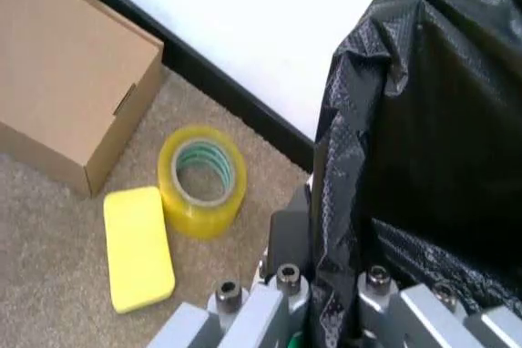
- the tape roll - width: 11.7 centimetres
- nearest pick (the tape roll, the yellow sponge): the yellow sponge
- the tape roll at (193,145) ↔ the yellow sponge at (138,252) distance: 13.7 centimetres
